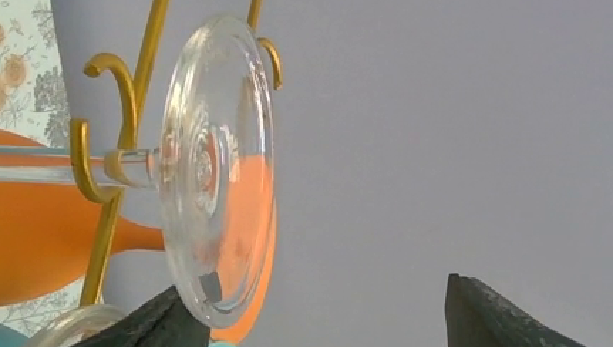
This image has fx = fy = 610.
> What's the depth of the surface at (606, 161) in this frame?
Around 59.0 cm.
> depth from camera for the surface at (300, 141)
Around 67.2 cm.
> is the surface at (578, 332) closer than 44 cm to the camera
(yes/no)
No.
